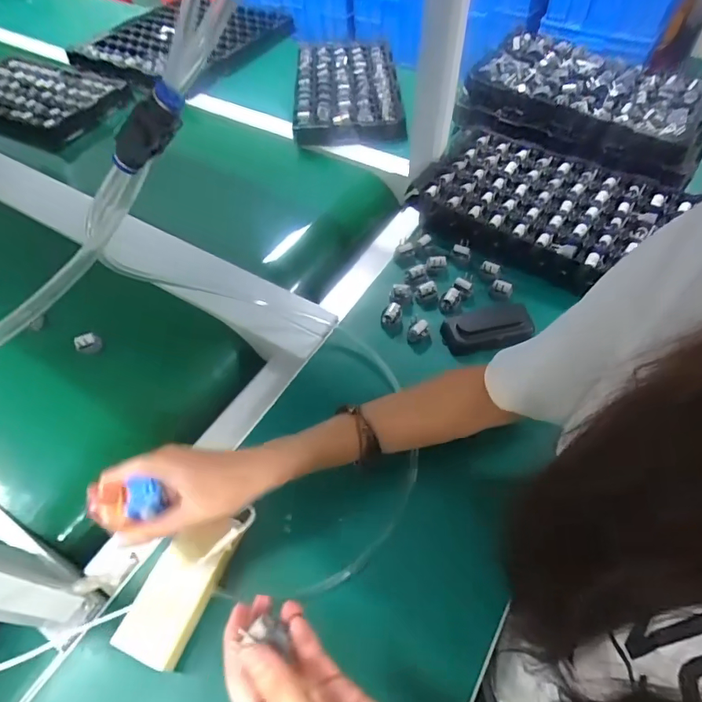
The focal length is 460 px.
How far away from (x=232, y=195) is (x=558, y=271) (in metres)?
0.59

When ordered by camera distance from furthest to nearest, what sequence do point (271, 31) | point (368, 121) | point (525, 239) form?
point (271, 31)
point (368, 121)
point (525, 239)

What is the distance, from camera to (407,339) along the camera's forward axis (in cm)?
55.6

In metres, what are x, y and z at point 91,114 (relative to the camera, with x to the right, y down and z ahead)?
(-0.501, -0.457, 0.883)

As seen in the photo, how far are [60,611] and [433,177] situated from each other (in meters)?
0.64

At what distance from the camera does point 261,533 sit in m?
0.44

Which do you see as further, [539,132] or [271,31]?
[271,31]

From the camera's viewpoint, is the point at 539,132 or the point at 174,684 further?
the point at 539,132

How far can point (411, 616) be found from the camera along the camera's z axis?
39.7cm

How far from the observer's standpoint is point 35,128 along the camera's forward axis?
0.83 meters

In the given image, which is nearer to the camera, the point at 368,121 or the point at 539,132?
the point at 539,132

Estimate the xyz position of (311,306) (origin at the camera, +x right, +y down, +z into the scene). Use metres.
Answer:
(-0.051, -0.057, 0.591)

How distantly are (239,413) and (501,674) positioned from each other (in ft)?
1.25

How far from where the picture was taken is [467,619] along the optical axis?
0.39 metres

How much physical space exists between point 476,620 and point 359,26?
2.69 meters

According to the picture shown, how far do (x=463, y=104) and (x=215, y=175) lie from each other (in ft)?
1.49

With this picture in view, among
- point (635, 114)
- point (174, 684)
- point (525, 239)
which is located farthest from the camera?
point (635, 114)

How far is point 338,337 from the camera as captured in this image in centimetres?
55.3

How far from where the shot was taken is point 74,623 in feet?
1.28

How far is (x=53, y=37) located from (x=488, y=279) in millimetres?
1373

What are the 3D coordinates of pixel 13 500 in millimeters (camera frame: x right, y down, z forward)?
(-341, 151, 463)

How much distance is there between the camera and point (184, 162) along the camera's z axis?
83.4 cm

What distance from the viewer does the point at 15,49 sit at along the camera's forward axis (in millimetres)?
1129
